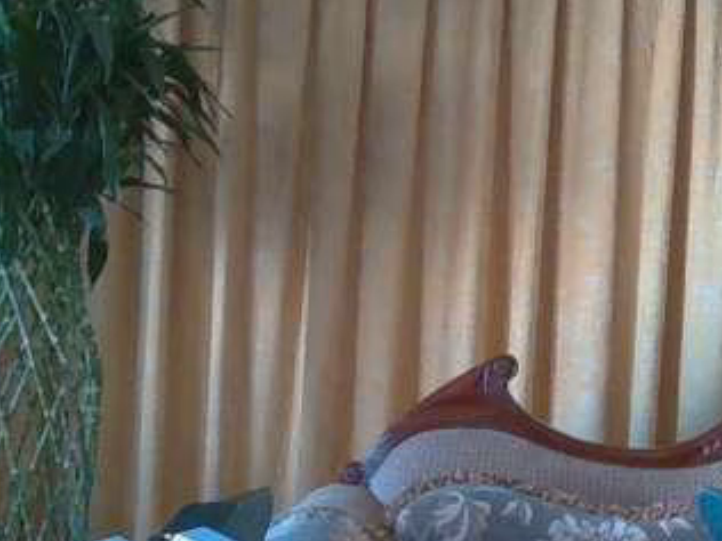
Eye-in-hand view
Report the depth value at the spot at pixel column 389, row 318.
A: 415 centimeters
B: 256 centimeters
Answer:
B
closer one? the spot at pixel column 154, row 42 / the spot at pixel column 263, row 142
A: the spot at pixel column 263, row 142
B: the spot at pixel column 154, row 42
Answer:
B
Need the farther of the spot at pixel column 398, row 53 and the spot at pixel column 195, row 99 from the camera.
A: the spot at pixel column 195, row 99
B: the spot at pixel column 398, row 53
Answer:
B
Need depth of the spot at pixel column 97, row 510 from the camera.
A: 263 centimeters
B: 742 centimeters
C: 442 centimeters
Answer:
A
